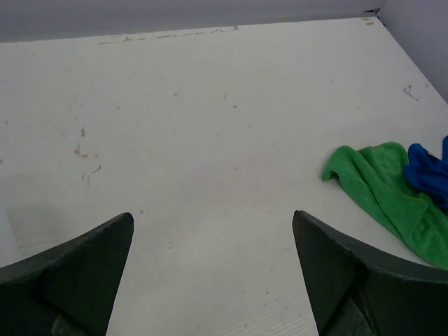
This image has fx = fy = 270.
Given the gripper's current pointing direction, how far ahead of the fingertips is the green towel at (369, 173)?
227 millimetres
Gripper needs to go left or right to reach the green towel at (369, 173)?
Right
